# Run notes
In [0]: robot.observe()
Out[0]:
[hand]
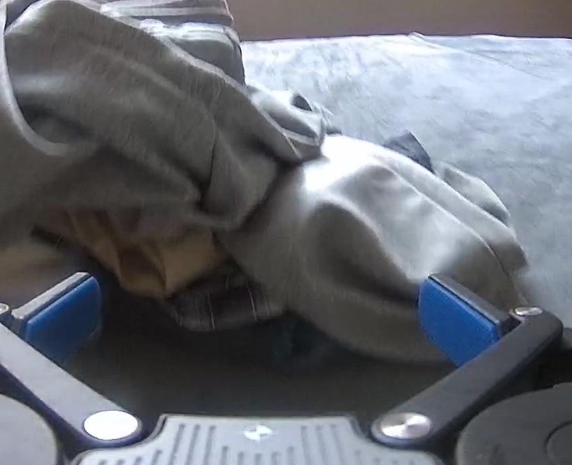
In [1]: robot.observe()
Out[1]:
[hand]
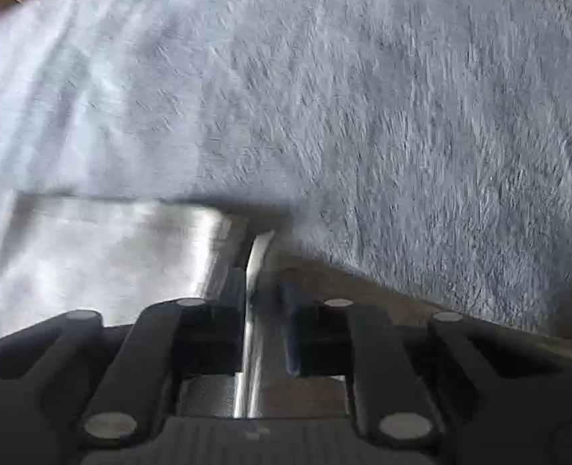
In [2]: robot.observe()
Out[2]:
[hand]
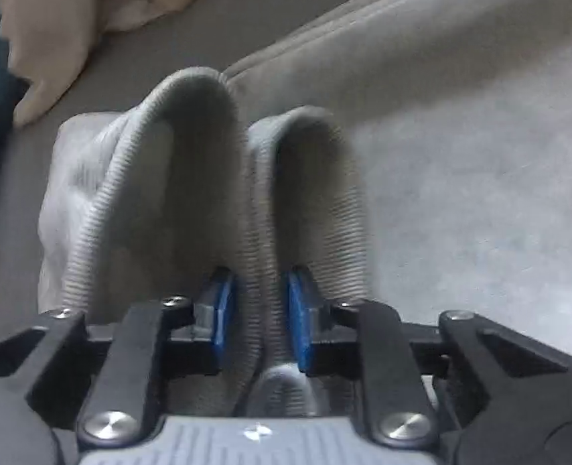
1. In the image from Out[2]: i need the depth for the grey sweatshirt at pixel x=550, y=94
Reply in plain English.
About 13.5cm from the camera.
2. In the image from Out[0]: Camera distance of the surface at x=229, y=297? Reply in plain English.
About 33.2cm.
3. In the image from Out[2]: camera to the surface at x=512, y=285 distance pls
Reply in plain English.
That's 13.1cm.
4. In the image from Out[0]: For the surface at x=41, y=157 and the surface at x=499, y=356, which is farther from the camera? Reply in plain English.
The surface at x=41, y=157 is further away.
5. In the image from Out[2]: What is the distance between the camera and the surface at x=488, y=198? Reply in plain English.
Around 14.3cm.
